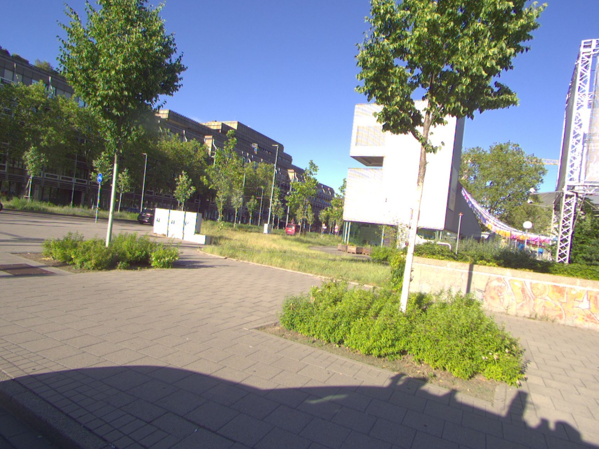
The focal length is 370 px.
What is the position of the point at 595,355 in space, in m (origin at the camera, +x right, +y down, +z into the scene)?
(4.34, 1.85, 5.25)

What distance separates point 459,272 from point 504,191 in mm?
70048

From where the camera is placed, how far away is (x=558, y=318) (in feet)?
24.0

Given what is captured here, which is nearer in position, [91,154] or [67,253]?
[67,253]

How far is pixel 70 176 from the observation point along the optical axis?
66.8m

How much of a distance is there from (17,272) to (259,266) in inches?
225

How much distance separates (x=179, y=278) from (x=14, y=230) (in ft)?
34.2

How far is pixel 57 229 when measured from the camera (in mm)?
16817

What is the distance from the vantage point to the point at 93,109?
8.51 meters

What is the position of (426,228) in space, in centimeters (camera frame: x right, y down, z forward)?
(1109, 35, 3181)

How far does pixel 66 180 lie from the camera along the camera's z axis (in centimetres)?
6606

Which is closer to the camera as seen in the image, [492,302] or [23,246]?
[492,302]

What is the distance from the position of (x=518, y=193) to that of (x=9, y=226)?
227 ft

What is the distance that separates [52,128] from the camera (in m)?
53.4

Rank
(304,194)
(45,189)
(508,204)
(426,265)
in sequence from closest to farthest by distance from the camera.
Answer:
(426,265) → (304,194) → (508,204) → (45,189)

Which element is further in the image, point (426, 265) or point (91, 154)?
point (91, 154)

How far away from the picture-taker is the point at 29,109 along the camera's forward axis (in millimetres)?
52444

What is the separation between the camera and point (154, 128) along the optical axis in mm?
9182

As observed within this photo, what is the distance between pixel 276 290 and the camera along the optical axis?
24.6 feet

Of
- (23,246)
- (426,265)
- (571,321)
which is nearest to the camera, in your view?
(571,321)

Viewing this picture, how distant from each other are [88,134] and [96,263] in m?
67.7

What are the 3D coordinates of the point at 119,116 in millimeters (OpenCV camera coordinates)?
(-4210, -2416, 8831)

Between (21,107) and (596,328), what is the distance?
208 ft
